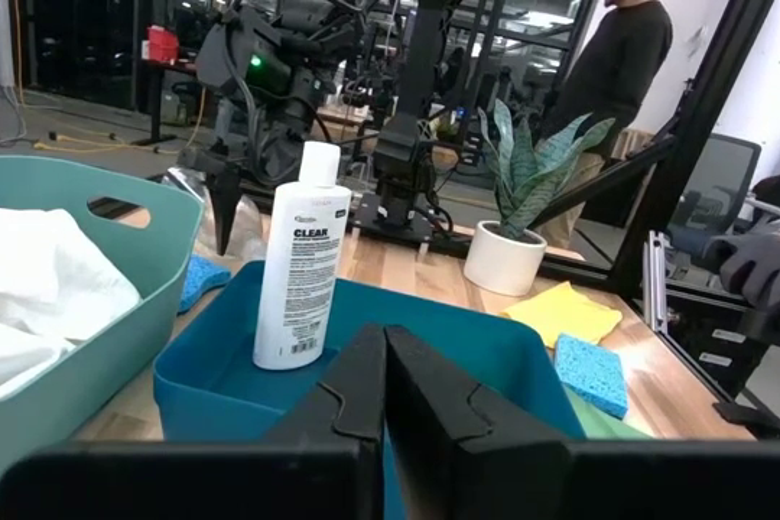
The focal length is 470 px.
Before the grasp: does the white bottle fit within a 10 cm grip aperture? Answer yes or no.
Yes.
How much does the white bottle measure along its longest side?
18.0 cm.
Which is closest to the camera between the blue sponge located at (590,369) and the white bottle?
The white bottle.
